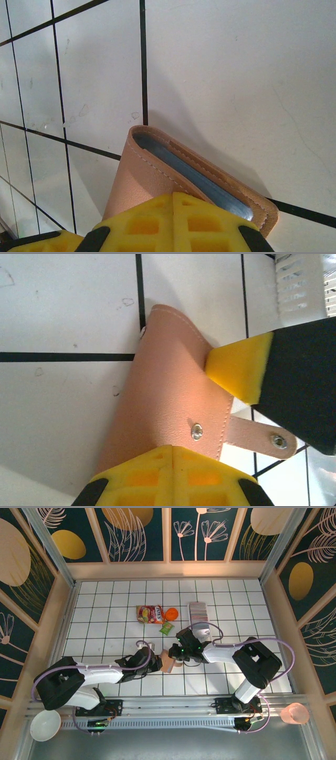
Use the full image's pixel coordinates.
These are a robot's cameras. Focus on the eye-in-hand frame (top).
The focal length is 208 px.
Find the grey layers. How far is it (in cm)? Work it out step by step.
Pixel: (194, 176)
Opposite edges: (134, 134), (251, 219)
Apparent size = √((251 - 134)² + (219 - 134)²) = 145 px
Physical size ≈ 6.6 cm
Distance = focal length · physical size / apparent size = 208 · 6.6 / 145 = 9.5 cm
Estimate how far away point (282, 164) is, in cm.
7.8
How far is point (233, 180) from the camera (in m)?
0.09
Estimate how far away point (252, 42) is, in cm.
7.8
